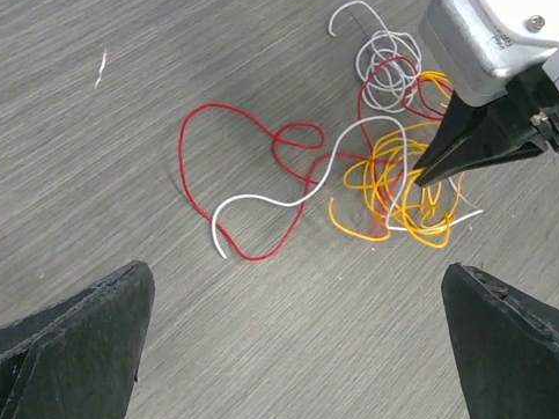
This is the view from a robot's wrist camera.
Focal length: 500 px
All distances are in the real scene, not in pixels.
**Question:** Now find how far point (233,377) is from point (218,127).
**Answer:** Approximately 16 cm.

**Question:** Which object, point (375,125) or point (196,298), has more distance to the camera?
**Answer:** That would be point (375,125).

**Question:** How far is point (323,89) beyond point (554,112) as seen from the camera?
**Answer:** The gap is 16 cm.

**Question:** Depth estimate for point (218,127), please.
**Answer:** It's roughly 33 cm from the lens.

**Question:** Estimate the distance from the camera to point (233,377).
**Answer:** 31 cm.

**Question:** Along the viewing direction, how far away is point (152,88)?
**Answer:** Around 32 cm.

